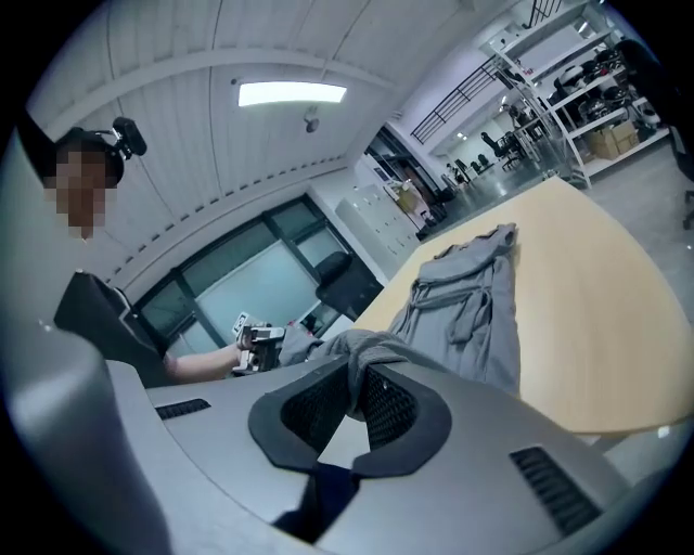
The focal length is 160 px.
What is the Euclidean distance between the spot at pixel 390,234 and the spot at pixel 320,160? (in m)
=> Best guess: 2.072 metres.
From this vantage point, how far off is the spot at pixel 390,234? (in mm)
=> About 2684 millimetres.
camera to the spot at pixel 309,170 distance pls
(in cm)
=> 273.7 centimetres from the camera.
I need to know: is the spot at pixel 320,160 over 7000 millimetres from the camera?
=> no
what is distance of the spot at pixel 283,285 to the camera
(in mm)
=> I'd say 2506 millimetres.
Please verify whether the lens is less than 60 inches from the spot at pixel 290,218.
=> no
